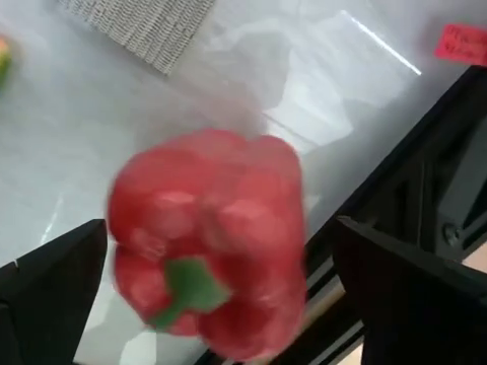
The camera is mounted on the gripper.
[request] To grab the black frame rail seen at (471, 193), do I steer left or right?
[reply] right
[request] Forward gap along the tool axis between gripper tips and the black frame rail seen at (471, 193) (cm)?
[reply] 4
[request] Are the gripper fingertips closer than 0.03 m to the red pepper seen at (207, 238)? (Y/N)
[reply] Y
